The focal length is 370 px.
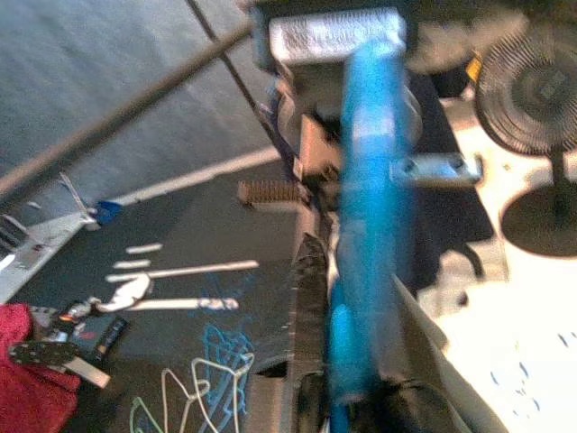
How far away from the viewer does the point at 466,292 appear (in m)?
1.103

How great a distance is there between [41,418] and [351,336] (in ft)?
4.526

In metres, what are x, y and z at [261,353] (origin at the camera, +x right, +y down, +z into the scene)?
(-0.006, 0.026, 0.069)

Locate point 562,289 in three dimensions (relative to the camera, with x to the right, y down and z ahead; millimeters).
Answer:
(724, 193, 977)

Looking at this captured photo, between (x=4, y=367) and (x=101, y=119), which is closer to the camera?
(x=101, y=119)

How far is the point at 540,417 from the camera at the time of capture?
0.804 metres

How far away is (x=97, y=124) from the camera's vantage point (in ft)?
0.967

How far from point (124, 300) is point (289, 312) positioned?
187.3cm

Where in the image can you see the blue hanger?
[365,225]

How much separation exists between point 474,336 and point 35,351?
4.030ft

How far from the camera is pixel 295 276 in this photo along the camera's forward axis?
8.0cm

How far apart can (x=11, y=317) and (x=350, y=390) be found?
4.907 ft

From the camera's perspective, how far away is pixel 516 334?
948 mm

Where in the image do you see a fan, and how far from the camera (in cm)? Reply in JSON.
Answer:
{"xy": [532, 81], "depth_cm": 96.2}

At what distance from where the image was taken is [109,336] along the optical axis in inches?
59.64

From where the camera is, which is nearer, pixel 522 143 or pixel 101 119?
pixel 101 119

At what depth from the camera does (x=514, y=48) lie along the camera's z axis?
94.6 centimetres

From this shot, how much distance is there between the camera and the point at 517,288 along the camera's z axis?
3.400 feet

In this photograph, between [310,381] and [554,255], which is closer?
[310,381]
